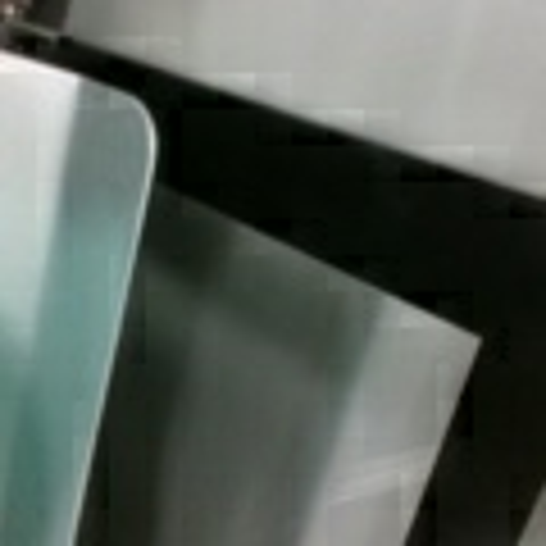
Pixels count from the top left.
the surface at <111, 502> depth estimate: 0.23 meters
the surface at <461, 502> distance from lens: 0.12 meters
camera-to-surface at <338, 152> distance: 0.13 meters
3D distance between the surface at <156, 411> and the surface at <484, 411>: 0.12 meters
lens-to-surface at <20, 361> distance: 0.14 meters
additional distance the surface at <156, 411> beyond the surface at <56, 216>: 0.09 meters
